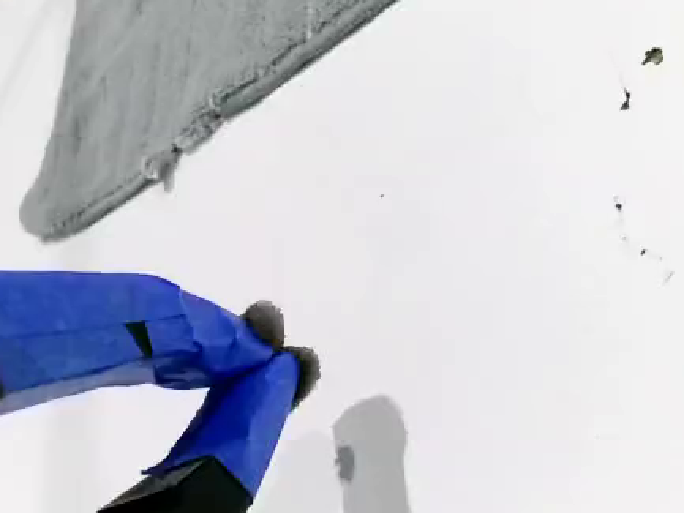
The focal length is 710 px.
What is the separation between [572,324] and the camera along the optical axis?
123mm

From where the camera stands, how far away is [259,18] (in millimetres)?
240

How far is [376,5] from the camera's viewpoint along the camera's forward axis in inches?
7.50

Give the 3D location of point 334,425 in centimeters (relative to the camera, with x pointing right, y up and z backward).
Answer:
(-0.2, -3.8, -15.8)

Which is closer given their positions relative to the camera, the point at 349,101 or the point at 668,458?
the point at 668,458

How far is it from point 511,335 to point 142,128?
20.7 centimetres

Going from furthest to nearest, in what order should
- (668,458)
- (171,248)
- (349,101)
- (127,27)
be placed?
(127,27)
(171,248)
(349,101)
(668,458)

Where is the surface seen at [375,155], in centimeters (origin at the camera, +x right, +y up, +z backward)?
(0.8, 2.5, -17.5)

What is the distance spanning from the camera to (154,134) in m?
0.282

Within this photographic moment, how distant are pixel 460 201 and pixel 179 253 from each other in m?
0.118

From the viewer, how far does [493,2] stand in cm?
16.0

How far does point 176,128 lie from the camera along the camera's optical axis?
26.6cm

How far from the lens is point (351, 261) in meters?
0.170

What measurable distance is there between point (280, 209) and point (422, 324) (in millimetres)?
67

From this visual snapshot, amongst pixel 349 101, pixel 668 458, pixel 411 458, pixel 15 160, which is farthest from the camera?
pixel 15 160

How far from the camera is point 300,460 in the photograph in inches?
6.41

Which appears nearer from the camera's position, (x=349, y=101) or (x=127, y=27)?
(x=349, y=101)

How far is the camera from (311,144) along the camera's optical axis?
0.647 ft

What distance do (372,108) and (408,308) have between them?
0.057 m

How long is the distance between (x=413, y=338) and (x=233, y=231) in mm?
86

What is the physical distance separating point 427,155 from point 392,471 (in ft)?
0.228

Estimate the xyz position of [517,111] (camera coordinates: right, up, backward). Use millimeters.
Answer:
(36, 29, -146)
